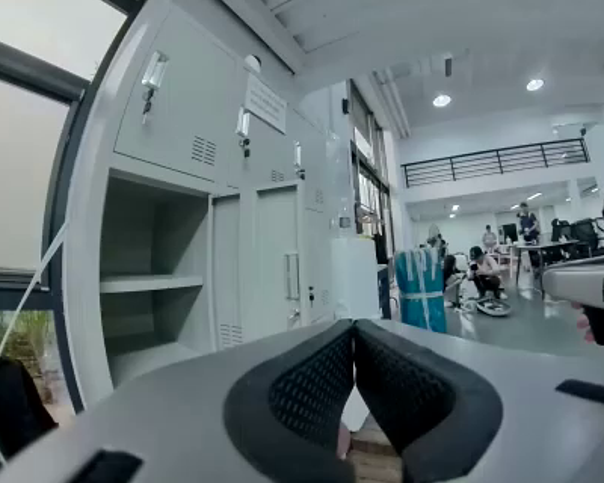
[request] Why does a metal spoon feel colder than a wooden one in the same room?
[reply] Metal conducts heat away from your hand faster than wood does.
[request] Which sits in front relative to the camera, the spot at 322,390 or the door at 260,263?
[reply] the spot at 322,390
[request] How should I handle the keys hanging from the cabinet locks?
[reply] Turn them gently, without forcing them.
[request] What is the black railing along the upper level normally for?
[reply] It keeps people from falling off the raised level.
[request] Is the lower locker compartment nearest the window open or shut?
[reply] Open
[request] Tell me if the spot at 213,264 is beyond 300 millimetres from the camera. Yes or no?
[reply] yes
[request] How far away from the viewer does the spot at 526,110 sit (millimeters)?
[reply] 3460 millimetres
